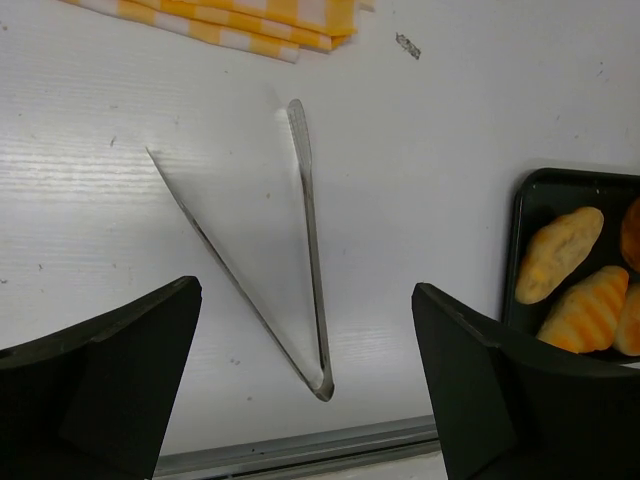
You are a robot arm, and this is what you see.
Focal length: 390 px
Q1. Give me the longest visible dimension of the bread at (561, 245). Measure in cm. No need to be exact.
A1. Probably 13 cm.

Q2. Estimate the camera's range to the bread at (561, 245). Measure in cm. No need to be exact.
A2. 42 cm or so.

